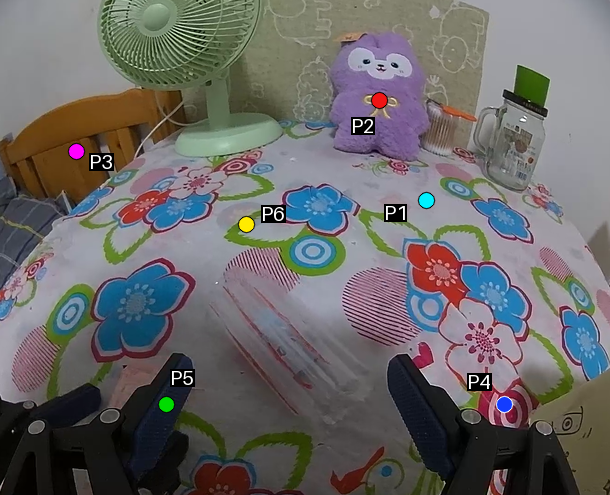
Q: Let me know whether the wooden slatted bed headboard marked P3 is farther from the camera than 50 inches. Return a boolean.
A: False
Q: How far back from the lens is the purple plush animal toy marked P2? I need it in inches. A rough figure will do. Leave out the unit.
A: 13
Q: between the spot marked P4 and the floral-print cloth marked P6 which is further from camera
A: floral-print cloth marked P6
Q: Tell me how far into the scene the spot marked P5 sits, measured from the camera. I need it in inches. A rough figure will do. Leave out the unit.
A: 3
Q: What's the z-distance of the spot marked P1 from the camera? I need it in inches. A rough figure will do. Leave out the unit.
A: 11
